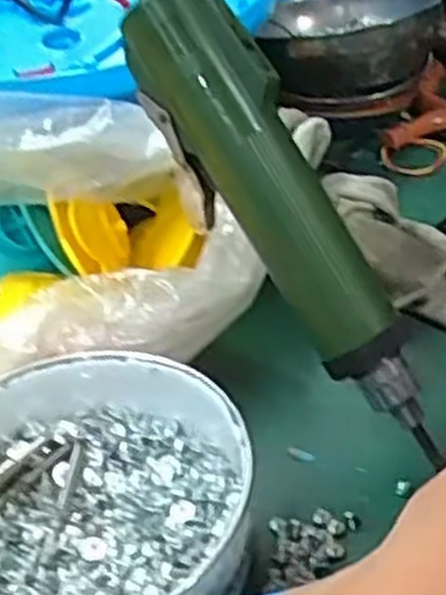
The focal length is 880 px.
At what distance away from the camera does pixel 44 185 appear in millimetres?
458

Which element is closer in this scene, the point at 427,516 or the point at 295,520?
the point at 427,516

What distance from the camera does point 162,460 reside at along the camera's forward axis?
0.398m

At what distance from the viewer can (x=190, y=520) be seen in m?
0.371

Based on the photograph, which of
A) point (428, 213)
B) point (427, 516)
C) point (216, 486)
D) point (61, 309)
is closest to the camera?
point (427, 516)

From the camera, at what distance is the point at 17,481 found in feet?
1.267

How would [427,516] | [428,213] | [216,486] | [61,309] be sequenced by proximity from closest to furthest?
1. [427,516]
2. [216,486]
3. [61,309]
4. [428,213]

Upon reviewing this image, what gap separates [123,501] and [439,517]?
18.4cm

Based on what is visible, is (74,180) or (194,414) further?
(74,180)

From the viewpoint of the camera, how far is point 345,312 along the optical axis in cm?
38.4

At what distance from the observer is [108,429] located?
16.09 inches

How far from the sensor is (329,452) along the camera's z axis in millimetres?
419

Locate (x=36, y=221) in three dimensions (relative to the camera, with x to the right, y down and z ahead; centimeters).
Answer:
(-9.8, -4.0, 47.6)

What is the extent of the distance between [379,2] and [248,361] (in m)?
0.333

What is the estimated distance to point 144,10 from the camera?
1.224ft

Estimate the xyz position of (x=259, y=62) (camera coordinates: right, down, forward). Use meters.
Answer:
(0.016, -0.099, 0.372)

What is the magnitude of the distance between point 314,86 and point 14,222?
9.00 inches

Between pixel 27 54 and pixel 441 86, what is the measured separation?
34.3cm

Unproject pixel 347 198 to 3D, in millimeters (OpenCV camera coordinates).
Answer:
(71, -56, 497)

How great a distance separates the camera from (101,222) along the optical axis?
1.567 ft

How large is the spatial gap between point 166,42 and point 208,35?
1.8cm

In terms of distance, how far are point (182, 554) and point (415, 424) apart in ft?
0.386
